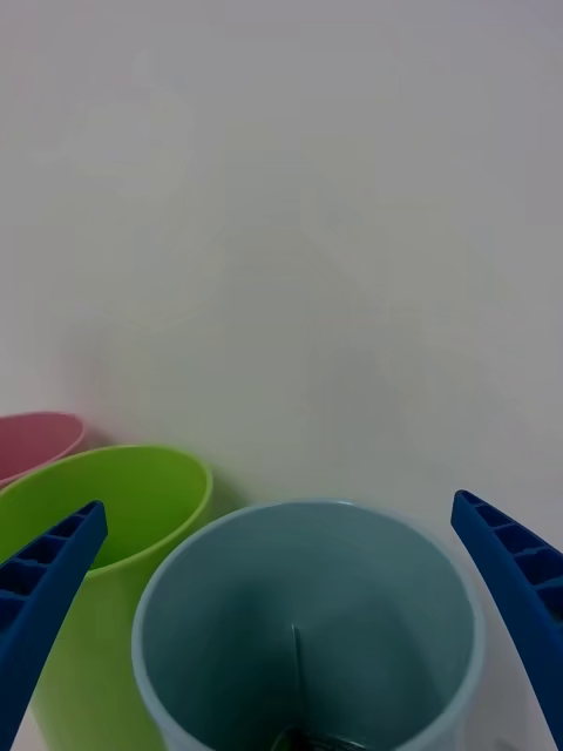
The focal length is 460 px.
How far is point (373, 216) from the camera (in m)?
0.25
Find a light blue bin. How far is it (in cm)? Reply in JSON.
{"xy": [304, 610], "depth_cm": 31.1}
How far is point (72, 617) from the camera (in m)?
0.27
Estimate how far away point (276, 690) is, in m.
0.32
